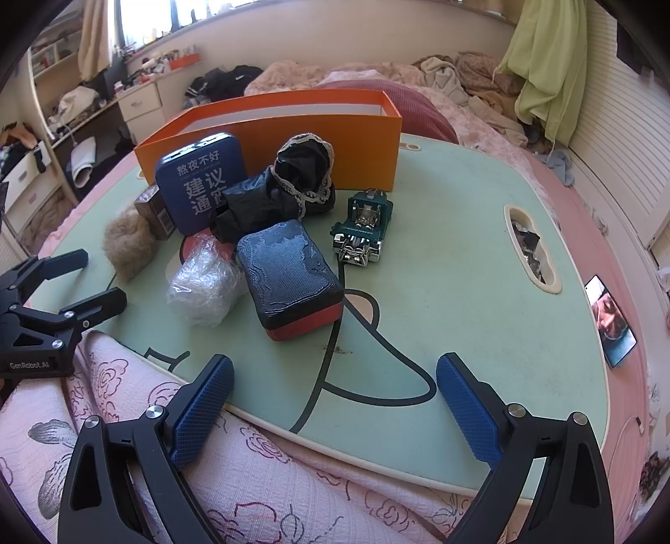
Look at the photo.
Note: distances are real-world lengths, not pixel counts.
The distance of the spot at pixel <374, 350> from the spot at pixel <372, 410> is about 3.0 cm.
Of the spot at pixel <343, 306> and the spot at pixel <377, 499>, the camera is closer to the spot at pixel <377, 499>.
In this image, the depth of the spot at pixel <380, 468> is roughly 8.7 cm.
